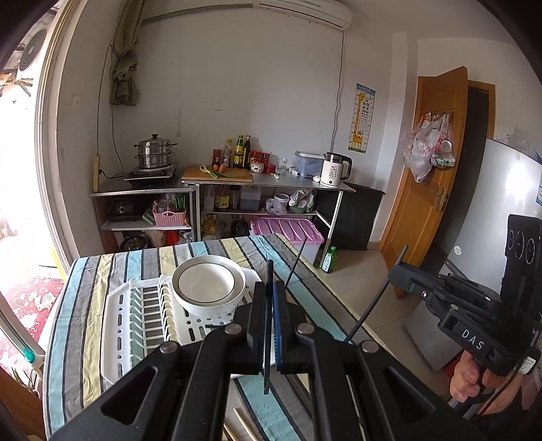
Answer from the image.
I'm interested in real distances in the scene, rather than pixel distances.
Query: Checking: how far is the spot at [171, 184] from the spot at [366, 233]?
Result: 1889 millimeters
Query: Say which is nearer to the lens: the spot at [267, 401] or the spot at [414, 165].
Result: The spot at [267, 401]
Query: Calculate the distance from the spot at [414, 165] to the spot at [311, 197].
Result: 913 millimeters
Query: Depth-wise, the spot at [397, 264] or the spot at [311, 197]: which comes first?
Result: The spot at [397, 264]
Query: Of the spot at [171, 184] and the spot at [432, 308], which is a longer way from the camera?
Result: The spot at [171, 184]
Query: How far do you reckon the spot at [267, 401] is from the spot at [432, 308]?
Result: 300 millimeters
Query: Say the depth of the spot at [366, 233].
Result: 2046 millimeters
